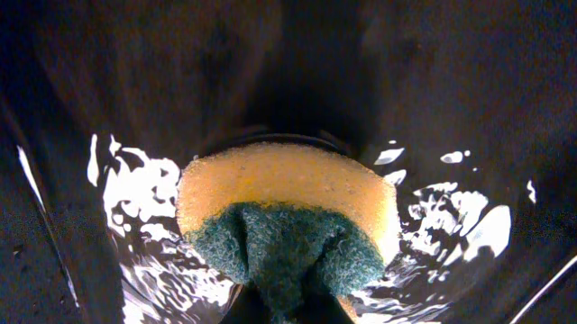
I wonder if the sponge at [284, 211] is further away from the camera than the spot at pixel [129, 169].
Nope.
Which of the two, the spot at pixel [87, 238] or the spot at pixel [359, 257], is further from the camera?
The spot at pixel [87, 238].
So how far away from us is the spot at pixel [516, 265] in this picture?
109 millimetres.
